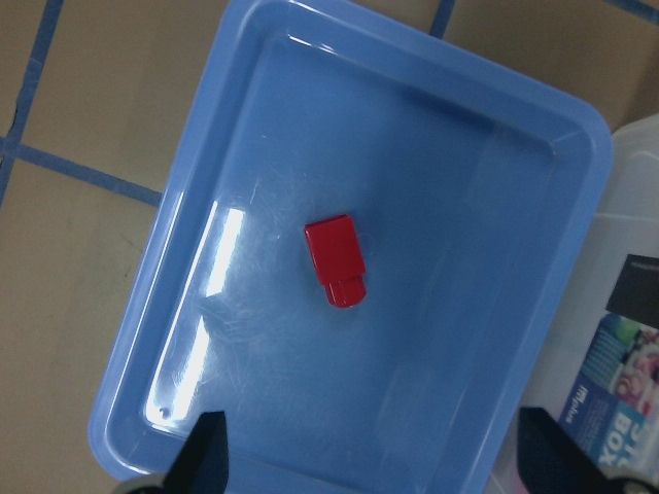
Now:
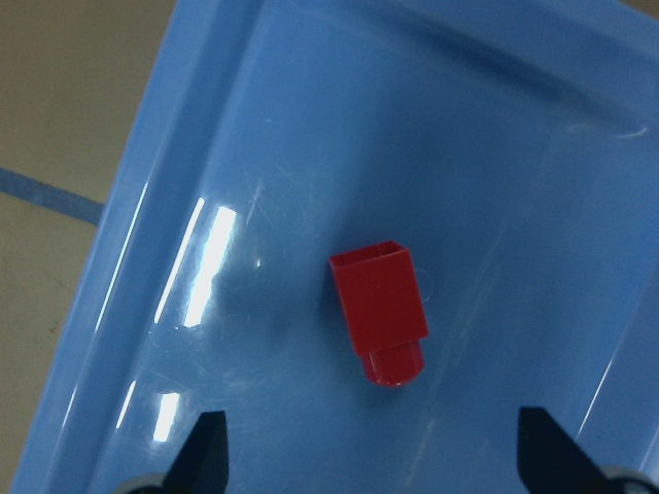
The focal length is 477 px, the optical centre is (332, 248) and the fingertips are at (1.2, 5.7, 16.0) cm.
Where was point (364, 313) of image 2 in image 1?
[324, 258]
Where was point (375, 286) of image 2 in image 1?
[330, 240]
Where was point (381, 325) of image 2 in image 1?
[335, 265]
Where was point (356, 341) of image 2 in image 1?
[320, 276]
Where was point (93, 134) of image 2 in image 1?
[152, 148]
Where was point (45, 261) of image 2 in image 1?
[121, 230]
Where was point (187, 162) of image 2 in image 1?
[211, 166]
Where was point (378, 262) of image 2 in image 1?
[332, 225]
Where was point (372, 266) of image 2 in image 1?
[328, 227]
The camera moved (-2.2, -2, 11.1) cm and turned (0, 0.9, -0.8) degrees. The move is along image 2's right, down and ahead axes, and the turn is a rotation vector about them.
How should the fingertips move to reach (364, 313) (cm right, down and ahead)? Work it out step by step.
Match in image 1: (324, 258)
Lens distortion: small
Corrected for the turn = (324, 258) rotated by (0, -0.9, 0.8) degrees = (316, 258)
Disparity in y = 258 - 313 = -55 px
Pixels from centre = 258 - 248 = 10 px
Depth = (focal length * move down - pixels from centre * move ahead) / disparity = (477 * (-2) - 10 * 11.1) / (-55) = (-954 - 111) / (-55) = -1065 / (-55) = 19.4 cm
Right of the camera = (x - centre x) * depth / focal length = (364 - 332) * 19.4 / 477 = 1.3 cm
Down from the camera = (y - centre y) * depth / focal length = (313 - 248) * 19.4 / 477 = 2.6 cm
Offset = (right, down, depth) - fingertips = (1.3, 2.6, 19.4) - (1.2, 5.7, 16.0) = (0.1, -3.1, 3.4) cm
Would closing now pinch that exact spot? no
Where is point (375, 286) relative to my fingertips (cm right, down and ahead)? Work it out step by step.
Match in image 1: (330, 240)
Lens distortion: small
Corrected for the turn = (330, 240) rotated by (0, -0.9, 0.8) degrees = (323, 240)
Disparity in x = 323 - 375 = -52 px
Pixels from centre = 323 - 332 = -9 px
Depth = (focal length * move right - pixels from centre * move ahead) / disparity = (477 * (-2.2) - (-9) * 11.1) / (-52) = (-1049.4 - (-99.9)) / (-52) = -949.5 / (-52) = 18.3 cm
Right of the camera = (x - centre x) * depth / focal length = (375 - 332) * 18.3 / 477 = 1.6 cm
Down from the camera = (y - centre y) * depth / focal length = (286 - 248) * 18.3 / 477 = 1.5 cm
Offset = (right, down, depth) - fingertips = (1.6, 1.5, 18.3) - (1.2, 5.7, 16.0) = (0.4, -4.2, 2.3) cm
Would closing now pinch that exact spot? no
